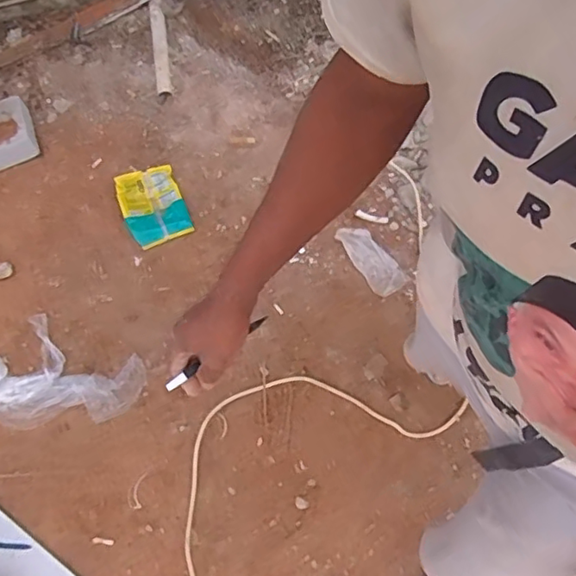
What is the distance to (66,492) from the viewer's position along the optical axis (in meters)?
1.350

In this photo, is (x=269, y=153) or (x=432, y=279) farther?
(x=269, y=153)

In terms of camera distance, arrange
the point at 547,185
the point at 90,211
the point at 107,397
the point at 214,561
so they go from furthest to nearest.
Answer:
the point at 90,211 → the point at 107,397 → the point at 214,561 → the point at 547,185

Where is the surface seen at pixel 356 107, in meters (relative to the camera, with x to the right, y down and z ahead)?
(0.054, -0.144, 0.451)

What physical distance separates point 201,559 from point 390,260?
839 mm

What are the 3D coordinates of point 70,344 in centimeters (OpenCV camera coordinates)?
(-55.1, 13.9, 151.8)

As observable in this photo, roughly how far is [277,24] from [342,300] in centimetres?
104.4

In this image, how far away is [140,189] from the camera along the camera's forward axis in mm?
1643

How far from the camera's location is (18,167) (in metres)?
1.743

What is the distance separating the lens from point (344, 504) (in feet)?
4.277

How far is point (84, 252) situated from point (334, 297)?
0.692m

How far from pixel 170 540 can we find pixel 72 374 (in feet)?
1.512

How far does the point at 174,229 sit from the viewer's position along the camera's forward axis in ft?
5.334

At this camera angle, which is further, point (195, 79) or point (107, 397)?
point (195, 79)

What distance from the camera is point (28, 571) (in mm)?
1291

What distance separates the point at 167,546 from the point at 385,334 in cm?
67.5

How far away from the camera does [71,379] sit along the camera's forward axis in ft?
4.756

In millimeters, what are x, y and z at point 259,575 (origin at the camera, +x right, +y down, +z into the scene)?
(-58, 588, 1267)

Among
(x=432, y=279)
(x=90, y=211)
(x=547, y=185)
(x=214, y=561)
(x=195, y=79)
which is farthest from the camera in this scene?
(x=195, y=79)

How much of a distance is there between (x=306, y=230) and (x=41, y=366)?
45.62 inches

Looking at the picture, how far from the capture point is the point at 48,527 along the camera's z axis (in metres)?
1.330

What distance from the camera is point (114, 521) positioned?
131.9cm

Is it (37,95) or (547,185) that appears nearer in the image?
(547,185)
